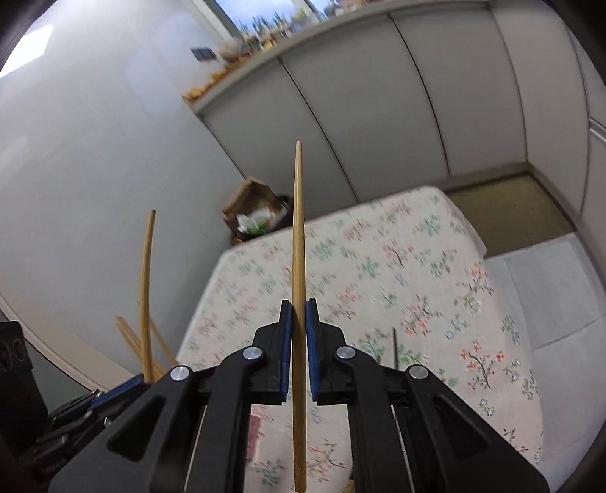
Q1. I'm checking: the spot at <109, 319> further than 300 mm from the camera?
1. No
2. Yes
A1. 2

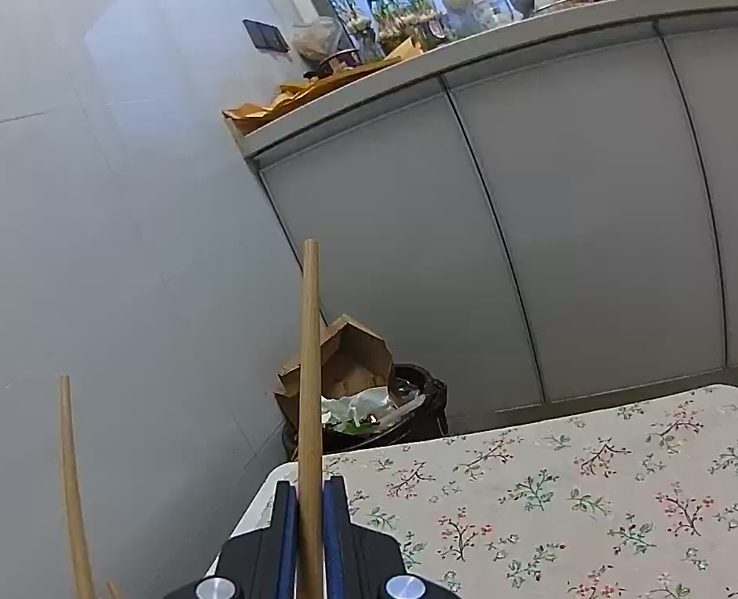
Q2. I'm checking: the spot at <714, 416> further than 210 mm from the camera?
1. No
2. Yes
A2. 2

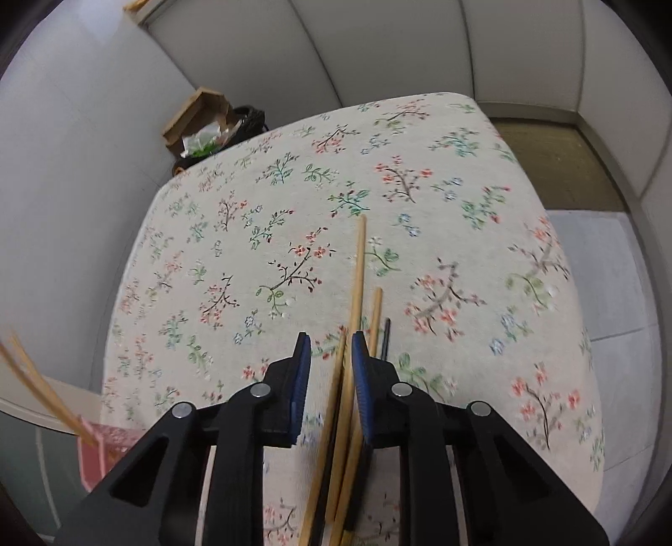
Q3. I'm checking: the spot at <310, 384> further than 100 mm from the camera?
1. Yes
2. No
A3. 1

